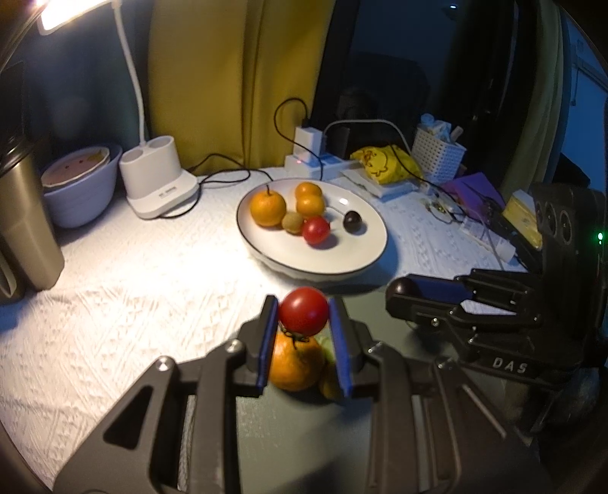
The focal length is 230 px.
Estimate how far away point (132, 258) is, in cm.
20.7
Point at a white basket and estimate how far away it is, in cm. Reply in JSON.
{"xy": [437, 156], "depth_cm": 41.2}
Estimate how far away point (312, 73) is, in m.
0.287
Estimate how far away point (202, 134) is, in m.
0.313
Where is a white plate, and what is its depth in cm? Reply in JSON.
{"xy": [357, 251], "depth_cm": 26.5}
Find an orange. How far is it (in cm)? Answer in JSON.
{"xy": [294, 365], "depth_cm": 13.1}
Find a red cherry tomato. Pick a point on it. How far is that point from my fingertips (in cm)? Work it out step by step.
Where the fingertips would meet: pixel (302, 306), depth: about 13.1 cm
Red cherry tomato: pixel (304, 311), depth: about 11.1 cm
Forward = object depth - fingertip depth = 11.1 - 13.1 = -2.0 cm
Right of the fingertips: about 0.1 cm
Down from the fingertips: about -0.3 cm
Total distance = sqrt(forward^2 + right^2 + down^2) = sqrt((-2.0)^2 + 0.1^2 + (-0.3)^2) = 2.0 cm
